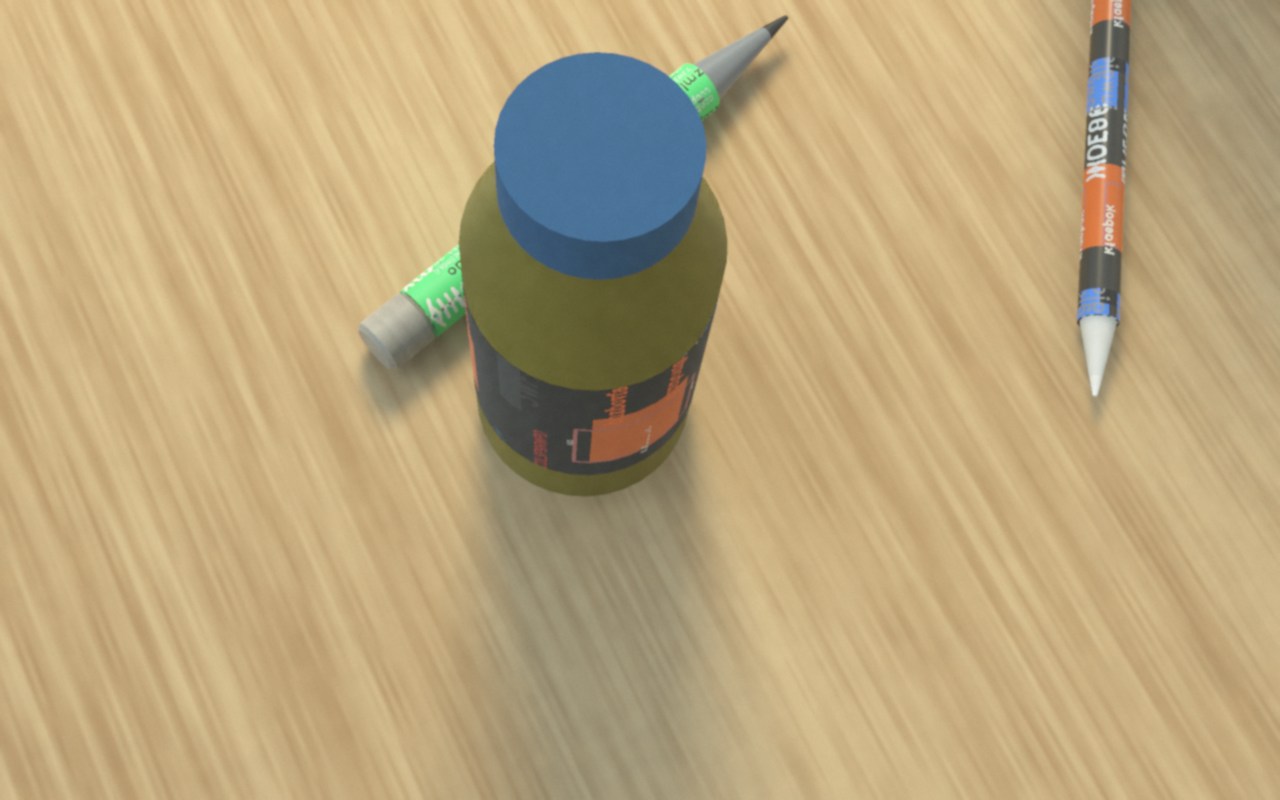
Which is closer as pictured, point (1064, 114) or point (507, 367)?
point (507, 367)

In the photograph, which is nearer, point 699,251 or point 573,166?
point 573,166

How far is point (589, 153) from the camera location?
0.223 meters

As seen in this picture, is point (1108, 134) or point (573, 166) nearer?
point (573, 166)

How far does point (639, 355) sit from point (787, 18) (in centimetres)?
13.1

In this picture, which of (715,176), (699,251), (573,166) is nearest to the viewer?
(573,166)

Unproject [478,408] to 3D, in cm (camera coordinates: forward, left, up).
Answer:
(31.4, 3.2, -0.2)

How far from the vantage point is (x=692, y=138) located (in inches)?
8.84

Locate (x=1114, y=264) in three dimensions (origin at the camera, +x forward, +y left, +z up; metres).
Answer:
(0.329, -0.099, 0.028)

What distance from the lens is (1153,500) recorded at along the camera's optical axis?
321mm

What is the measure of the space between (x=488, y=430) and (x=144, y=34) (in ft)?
0.395

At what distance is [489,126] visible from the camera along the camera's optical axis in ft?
1.119

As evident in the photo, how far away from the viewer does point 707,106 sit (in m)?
0.336

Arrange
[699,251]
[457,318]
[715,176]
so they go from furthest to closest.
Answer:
[715,176] > [457,318] > [699,251]

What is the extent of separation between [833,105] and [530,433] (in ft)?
0.371

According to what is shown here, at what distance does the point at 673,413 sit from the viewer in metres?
0.288

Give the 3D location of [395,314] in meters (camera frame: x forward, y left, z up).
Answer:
(0.313, 0.048, 0.017)

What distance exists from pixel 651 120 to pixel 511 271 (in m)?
0.032

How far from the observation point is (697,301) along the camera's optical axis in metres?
0.247

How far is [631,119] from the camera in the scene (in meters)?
0.225

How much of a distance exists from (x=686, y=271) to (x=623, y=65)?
0.107 feet

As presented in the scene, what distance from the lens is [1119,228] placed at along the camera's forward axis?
1.092 ft

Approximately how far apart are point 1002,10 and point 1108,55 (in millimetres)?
27
